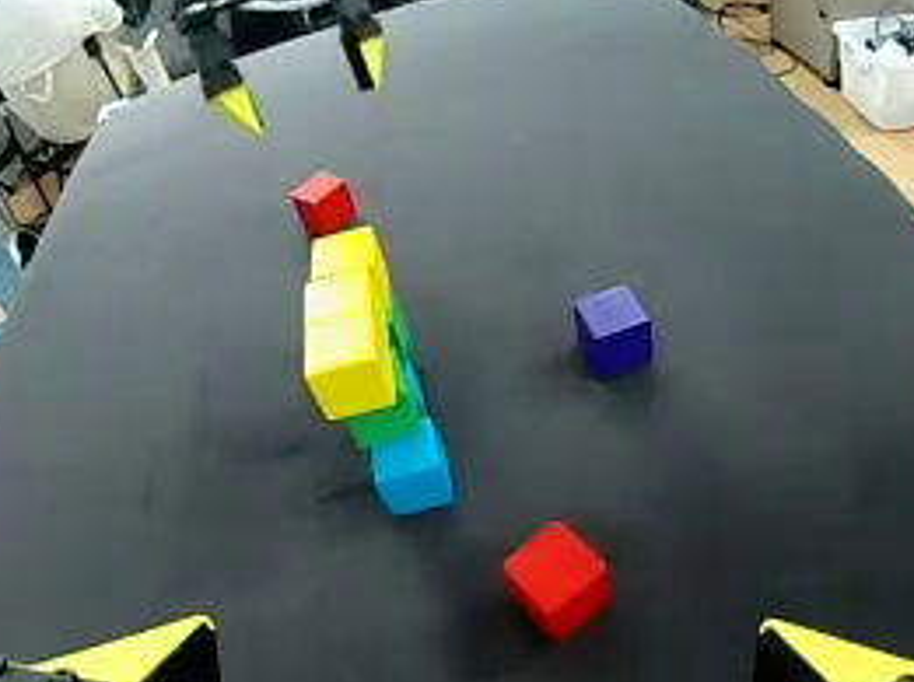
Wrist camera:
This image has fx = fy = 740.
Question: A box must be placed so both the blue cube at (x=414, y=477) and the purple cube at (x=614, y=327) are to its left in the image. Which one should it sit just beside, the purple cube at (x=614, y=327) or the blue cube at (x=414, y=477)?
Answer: The purple cube.

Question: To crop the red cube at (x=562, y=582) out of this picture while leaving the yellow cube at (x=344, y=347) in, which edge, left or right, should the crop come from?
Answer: Right.

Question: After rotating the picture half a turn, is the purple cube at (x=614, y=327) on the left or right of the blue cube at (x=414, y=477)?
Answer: Left.

